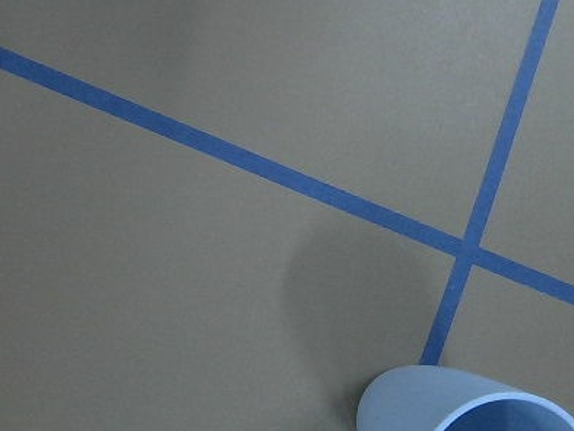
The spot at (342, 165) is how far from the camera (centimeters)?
approx. 36.1cm
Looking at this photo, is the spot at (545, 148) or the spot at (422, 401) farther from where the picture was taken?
the spot at (545, 148)
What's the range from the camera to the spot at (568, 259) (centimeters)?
approx. 39.0cm
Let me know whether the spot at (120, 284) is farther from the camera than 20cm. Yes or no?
yes
